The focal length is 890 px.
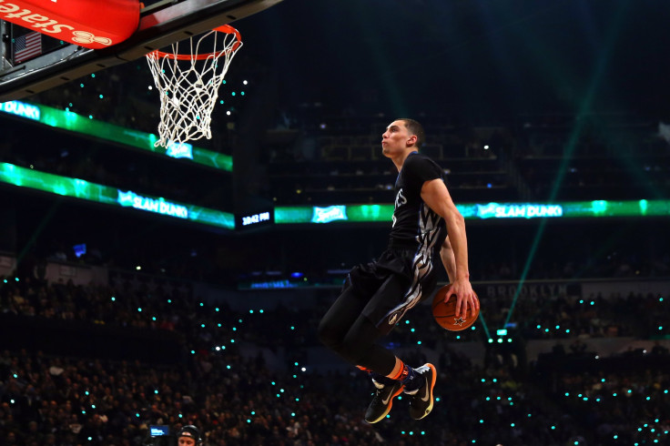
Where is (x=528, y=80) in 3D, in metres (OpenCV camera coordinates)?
(8.70, -6.41, 39.97)

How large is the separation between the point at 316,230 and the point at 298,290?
9.18 ft

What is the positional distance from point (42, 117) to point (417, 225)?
24.7m

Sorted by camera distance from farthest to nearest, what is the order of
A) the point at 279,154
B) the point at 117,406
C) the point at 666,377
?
the point at 279,154 → the point at 666,377 → the point at 117,406

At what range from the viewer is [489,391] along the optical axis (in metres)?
28.9

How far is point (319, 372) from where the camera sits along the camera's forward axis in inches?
1335

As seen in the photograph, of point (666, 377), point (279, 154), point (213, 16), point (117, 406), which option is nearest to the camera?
point (213, 16)

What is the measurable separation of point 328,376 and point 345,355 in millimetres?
26123

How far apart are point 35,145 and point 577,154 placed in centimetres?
2189

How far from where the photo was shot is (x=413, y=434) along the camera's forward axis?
2650cm

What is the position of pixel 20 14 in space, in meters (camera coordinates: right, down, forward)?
(-2.45, -1.63, 6.93)

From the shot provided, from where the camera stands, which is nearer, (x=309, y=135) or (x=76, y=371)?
(x=76, y=371)

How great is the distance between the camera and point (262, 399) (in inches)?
1059

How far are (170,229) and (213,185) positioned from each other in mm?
2601

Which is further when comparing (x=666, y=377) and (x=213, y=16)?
(x=666, y=377)

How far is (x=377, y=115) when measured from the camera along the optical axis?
39.1m

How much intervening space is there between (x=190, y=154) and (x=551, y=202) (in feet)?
49.3

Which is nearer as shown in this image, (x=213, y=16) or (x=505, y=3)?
(x=213, y=16)

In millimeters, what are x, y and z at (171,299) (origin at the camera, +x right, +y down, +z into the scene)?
(-5845, 2719, 31797)

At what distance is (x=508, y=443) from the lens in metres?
26.2

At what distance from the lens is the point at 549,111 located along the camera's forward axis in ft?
131

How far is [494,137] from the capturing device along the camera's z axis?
38500 mm

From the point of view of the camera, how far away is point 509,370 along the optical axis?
103 feet
